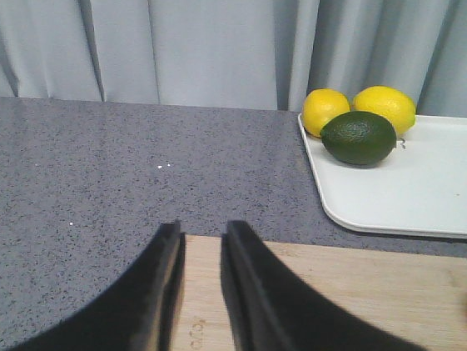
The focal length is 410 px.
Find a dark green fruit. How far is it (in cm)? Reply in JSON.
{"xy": [359, 137], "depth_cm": 48.1}
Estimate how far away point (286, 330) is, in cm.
6.6
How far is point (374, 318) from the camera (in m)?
0.307
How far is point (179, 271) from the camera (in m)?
0.104
